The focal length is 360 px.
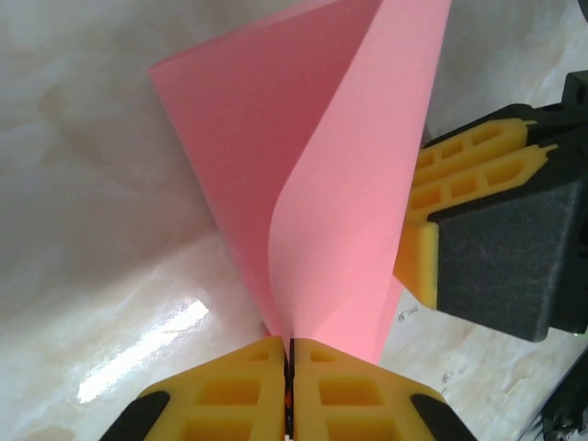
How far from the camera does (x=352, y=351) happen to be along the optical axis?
0.124 m

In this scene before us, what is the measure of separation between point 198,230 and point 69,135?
0.146 ft

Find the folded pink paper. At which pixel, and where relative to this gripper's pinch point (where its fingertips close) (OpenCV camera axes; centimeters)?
[322,184], offset (0.7, -4.3, -1.2)

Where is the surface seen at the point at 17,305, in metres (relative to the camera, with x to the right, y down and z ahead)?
(-0.073, 0.022, 0.096)

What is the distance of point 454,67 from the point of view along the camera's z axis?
15.8 cm

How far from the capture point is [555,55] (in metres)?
0.195

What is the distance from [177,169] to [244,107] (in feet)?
0.143

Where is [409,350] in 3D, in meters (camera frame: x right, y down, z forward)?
(0.065, 0.068, 0.193)

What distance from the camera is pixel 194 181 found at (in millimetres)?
112

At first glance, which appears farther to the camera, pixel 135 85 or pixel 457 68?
pixel 457 68

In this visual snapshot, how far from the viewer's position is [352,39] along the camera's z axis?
0.072m

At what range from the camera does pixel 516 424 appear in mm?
300

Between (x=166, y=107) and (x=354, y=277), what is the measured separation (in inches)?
2.79

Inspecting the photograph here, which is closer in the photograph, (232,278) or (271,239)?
(271,239)

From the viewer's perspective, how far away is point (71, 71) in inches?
3.52

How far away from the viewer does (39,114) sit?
88 millimetres

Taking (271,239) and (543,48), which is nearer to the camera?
(271,239)

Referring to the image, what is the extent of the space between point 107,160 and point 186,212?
0.088 feet
